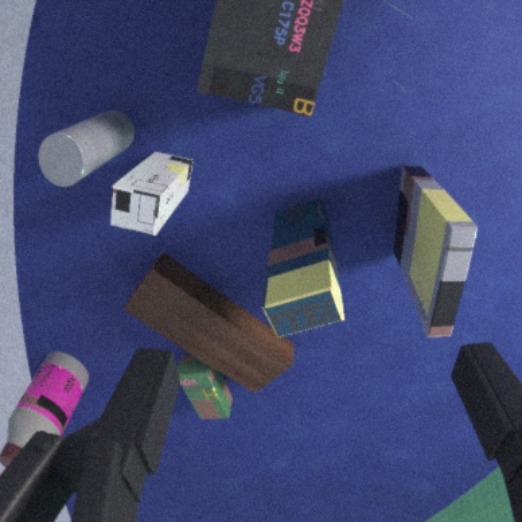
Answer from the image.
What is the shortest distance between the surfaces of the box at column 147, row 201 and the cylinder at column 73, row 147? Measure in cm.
1.6cm

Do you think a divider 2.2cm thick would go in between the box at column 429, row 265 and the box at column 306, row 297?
yes

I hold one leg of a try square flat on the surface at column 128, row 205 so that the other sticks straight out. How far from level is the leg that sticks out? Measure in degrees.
90°

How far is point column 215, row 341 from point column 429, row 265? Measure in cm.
14.7cm

